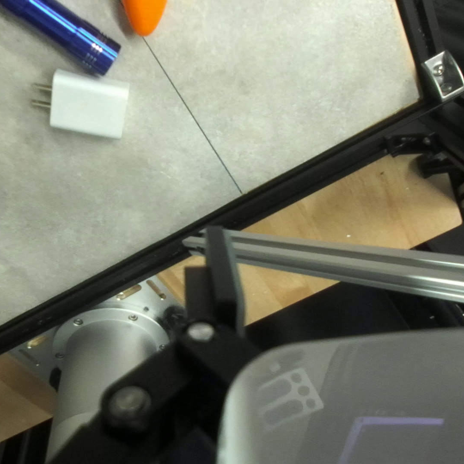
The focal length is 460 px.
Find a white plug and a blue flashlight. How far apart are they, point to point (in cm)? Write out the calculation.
White plug: pixel (86, 105), depth ~ 32.5 cm
Blue flashlight: pixel (95, 49), depth ~ 30.9 cm
Difference across the image ~ 3.4 cm
Depth difference = 32.5 - 30.9 = 1.6 cm
Distance = sqrt(difference across the image**2 + depth difference**2) = sqrt(3.4**2 + 1.6**2) = 3.8 cm
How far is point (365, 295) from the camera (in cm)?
56.0
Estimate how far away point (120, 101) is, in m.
0.325
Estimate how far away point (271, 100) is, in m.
0.359
